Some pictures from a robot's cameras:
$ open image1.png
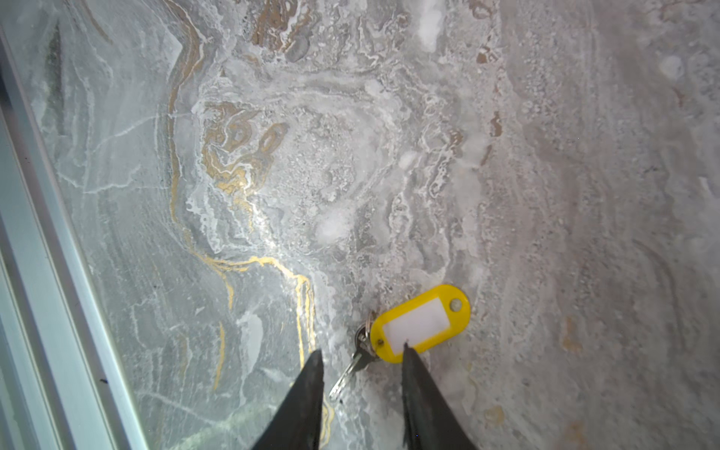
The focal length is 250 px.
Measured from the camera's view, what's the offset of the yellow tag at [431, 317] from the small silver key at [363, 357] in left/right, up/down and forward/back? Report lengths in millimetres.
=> 32 millimeters to the right, 19 millimeters up and 3 millimeters back.
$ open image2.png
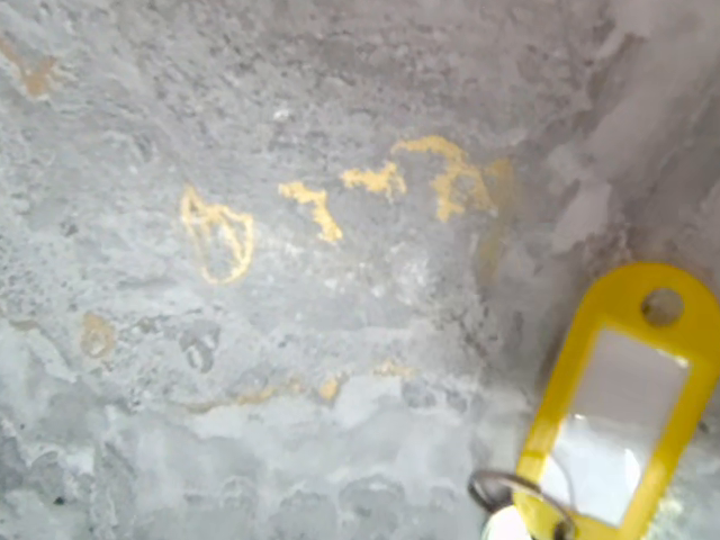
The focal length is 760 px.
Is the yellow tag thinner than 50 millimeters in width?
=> Yes.
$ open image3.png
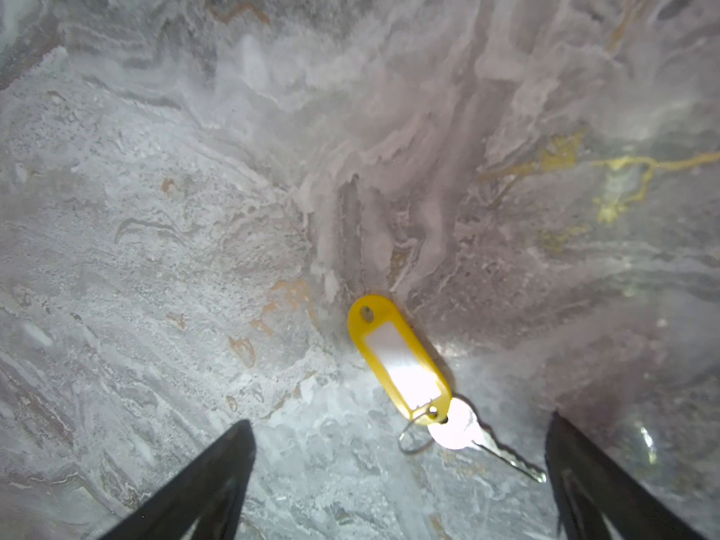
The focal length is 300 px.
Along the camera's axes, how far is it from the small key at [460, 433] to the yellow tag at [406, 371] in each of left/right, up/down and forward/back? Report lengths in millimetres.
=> 19 millimeters to the left, 20 millimeters up and 1 millimeter forward.
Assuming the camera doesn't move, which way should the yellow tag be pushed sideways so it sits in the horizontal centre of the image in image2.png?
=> Left.
